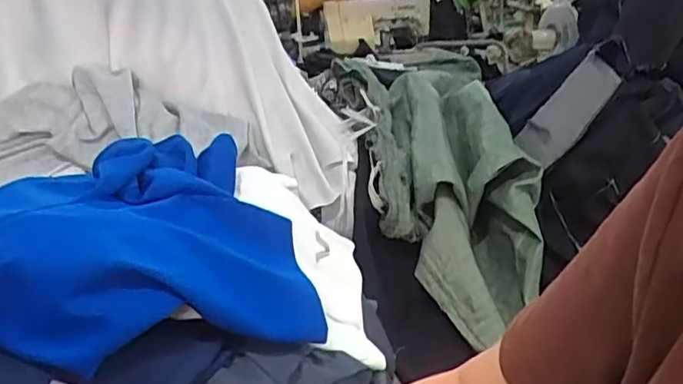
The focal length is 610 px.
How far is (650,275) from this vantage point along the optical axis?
0.24 m

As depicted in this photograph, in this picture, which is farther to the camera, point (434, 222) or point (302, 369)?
point (434, 222)

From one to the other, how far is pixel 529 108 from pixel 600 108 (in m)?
0.13

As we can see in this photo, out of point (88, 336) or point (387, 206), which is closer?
point (88, 336)

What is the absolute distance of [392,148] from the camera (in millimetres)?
1214

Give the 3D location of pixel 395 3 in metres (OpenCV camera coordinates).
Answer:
(0.223, -0.776, 2.524)

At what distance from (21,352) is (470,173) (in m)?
0.85

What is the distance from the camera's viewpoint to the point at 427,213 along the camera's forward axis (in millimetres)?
1165

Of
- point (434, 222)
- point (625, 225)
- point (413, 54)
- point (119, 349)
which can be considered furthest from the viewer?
point (413, 54)

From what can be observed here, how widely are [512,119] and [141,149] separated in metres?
0.79

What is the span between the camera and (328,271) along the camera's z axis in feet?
2.52

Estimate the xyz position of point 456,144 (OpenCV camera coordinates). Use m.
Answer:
(0.238, -0.098, 1.269)

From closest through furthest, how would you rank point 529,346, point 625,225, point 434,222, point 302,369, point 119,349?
point 625,225 < point 529,346 < point 119,349 < point 302,369 < point 434,222

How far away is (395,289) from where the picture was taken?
1.12m

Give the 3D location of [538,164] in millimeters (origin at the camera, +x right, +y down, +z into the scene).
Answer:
(363, -50, 1134)

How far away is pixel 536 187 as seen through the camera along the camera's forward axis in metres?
1.13

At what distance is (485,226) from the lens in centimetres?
119.7

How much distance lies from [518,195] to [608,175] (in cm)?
17.7

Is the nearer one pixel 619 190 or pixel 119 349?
pixel 119 349

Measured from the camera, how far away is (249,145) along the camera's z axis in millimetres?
1080

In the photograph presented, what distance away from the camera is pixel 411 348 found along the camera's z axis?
1114mm

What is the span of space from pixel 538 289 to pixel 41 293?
2.732ft

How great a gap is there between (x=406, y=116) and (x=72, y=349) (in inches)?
39.10
